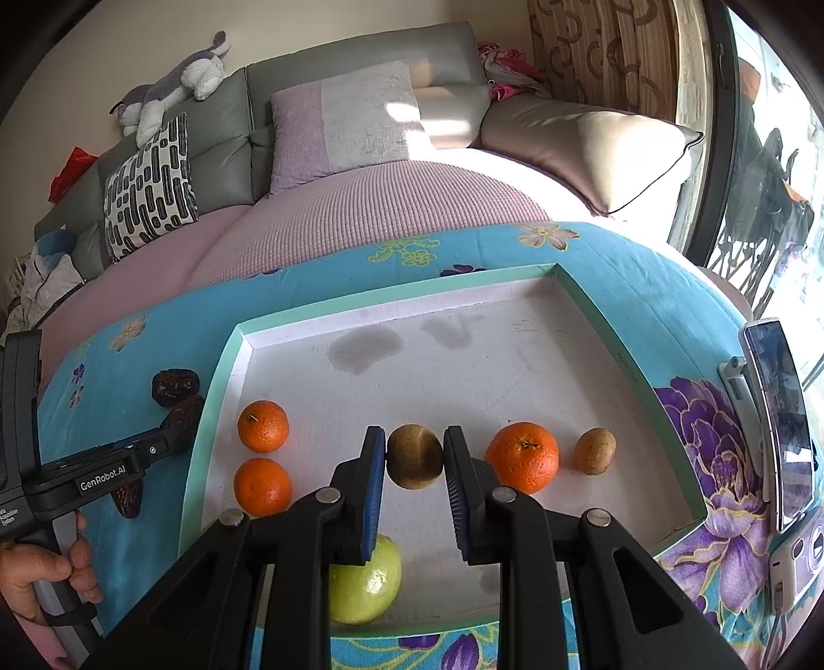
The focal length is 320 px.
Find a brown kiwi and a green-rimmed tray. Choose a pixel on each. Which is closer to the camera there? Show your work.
Brown kiwi: at (414, 455), depth ≈ 11.3 cm
Green-rimmed tray: at (396, 299), depth ≈ 25.6 cm
Comparison: 11.3 < 25.6
Answer: brown kiwi
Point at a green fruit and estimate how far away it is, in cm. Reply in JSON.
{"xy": [365, 582], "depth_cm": 10.6}
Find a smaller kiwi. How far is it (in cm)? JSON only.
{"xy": [594, 451], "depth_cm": 14.2}
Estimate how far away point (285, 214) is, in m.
0.50
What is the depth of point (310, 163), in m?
0.61
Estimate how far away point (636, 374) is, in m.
0.17
